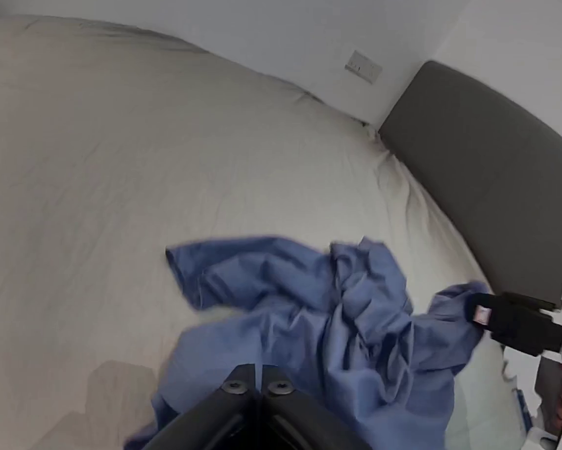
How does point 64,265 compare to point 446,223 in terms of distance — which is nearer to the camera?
point 64,265

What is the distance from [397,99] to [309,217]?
1.24 meters

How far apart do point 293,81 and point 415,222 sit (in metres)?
0.90

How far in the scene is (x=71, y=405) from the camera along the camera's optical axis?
0.408 feet

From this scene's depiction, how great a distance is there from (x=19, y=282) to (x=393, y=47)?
153.2 centimetres

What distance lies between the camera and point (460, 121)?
0.91 meters

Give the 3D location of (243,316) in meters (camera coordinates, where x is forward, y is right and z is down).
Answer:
(0.239, -0.033, 0.082)

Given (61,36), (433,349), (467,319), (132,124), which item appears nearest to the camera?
(433,349)

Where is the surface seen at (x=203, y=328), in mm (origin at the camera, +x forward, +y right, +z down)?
(212, -63, 84)

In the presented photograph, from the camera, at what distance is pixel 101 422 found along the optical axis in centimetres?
12.8

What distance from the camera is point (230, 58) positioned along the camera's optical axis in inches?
43.04

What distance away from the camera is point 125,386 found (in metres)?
0.16

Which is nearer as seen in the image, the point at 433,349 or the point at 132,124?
the point at 433,349

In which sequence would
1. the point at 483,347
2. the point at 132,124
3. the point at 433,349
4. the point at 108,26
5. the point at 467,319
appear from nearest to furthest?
the point at 433,349 → the point at 467,319 → the point at 132,124 → the point at 483,347 → the point at 108,26

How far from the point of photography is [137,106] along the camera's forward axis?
43.3cm

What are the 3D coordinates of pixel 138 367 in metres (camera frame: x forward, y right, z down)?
(0.171, -0.105, 0.106)

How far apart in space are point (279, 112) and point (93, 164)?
1.952ft

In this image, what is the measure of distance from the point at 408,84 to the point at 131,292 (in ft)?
4.97

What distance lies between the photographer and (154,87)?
0.52 meters

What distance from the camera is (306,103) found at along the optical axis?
105.2cm

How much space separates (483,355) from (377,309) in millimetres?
410

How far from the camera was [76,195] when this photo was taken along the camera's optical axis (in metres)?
0.24

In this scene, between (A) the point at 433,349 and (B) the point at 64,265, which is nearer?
(B) the point at 64,265
